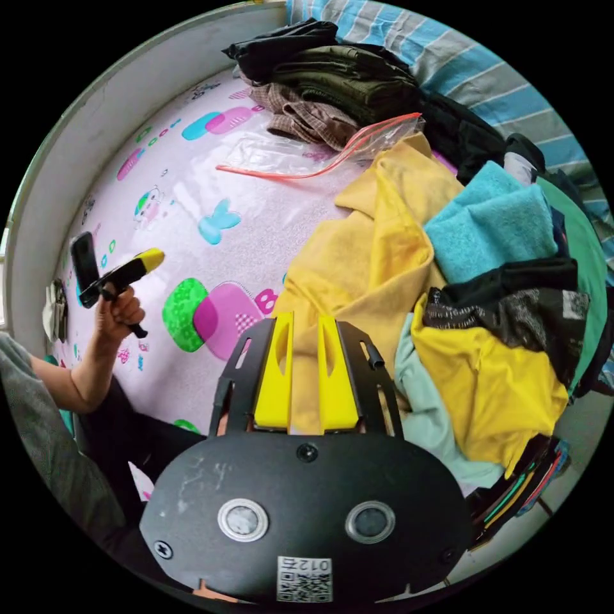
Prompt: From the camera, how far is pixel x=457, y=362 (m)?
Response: 0.161 m

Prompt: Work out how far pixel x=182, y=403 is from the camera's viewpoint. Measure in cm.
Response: 32.7 cm

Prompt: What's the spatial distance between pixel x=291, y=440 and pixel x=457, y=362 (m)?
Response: 0.215 m

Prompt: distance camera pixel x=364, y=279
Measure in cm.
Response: 24.1 cm

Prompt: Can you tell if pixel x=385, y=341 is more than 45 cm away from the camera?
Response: no

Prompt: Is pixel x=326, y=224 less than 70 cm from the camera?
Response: yes

